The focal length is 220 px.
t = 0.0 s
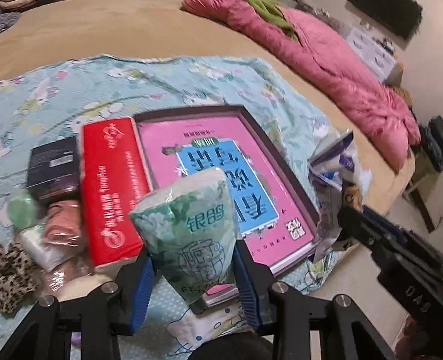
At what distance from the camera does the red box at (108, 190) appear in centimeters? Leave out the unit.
19
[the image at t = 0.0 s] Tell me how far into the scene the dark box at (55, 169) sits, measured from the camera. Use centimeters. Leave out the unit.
21
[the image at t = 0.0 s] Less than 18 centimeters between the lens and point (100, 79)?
No
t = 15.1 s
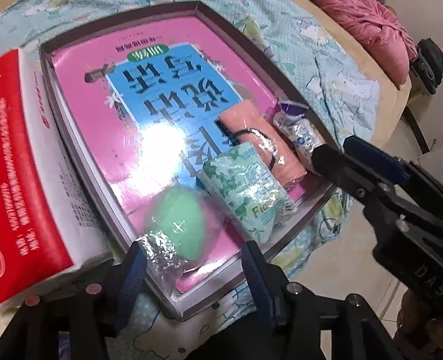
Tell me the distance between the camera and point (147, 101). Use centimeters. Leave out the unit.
19
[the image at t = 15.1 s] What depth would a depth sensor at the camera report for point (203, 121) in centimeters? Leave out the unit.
20
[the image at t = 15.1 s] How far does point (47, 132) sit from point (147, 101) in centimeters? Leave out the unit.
11
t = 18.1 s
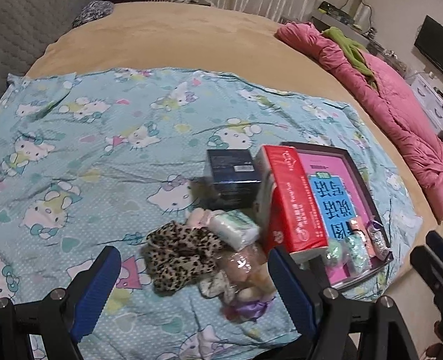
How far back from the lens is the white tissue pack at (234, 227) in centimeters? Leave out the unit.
28
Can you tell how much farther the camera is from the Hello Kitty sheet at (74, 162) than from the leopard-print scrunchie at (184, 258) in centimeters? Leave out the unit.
7
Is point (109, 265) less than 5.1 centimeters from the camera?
No
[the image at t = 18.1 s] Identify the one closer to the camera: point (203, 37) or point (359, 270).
point (359, 270)
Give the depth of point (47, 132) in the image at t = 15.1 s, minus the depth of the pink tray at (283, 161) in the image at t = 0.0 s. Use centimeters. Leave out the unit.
-27
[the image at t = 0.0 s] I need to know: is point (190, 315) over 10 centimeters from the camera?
Yes
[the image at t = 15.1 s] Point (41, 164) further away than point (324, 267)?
No
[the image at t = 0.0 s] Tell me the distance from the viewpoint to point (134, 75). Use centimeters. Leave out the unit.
45
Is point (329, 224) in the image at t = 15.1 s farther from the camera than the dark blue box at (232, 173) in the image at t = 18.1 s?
No
